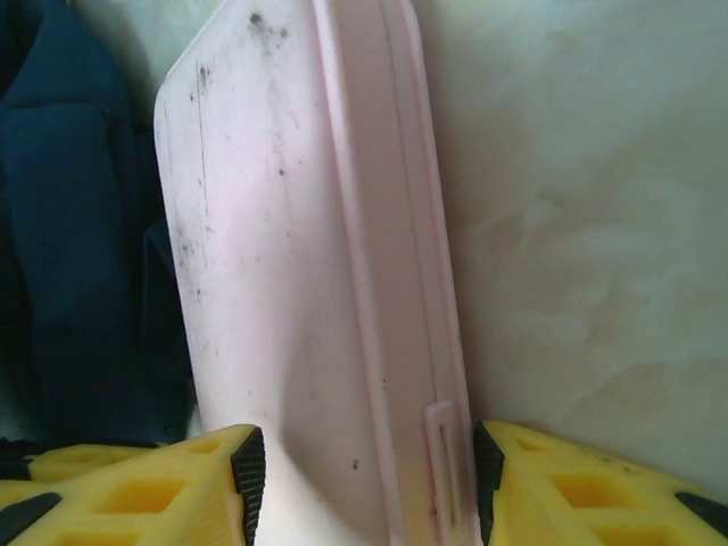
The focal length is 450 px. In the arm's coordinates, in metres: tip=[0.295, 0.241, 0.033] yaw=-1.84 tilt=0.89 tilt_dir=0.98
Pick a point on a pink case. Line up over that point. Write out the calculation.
Pink case: pixel (307, 262)
Going straight down, the gripper lands at: (367, 446)
Error right in the picture ≈ -0.008 m
Error up in the picture ≈ 0.039 m
Picture right, in the arm's axes = (cos(yaw), sin(yaw)) = (cos(-1.84), sin(-1.84)) = (-0.266, -0.964)
Picture up, in the arm's axes = (-sin(yaw), cos(yaw)) = (0.964, -0.266)
Move = error right × picture right + error up × picture up = -0.008 × (-0.266, -0.964) + 0.039 × (0.964, -0.266) = (0.040, -0.003) m
Goal = tip + move = (0.295, 0.241) + (0.040, -0.003) = (0.335, 0.238) m
Length of the move = √(0.040² + (-0.003)²) = 0.040 m
Lined up already (within 0.02 m)? 0.040 ≥ 0.02, so no
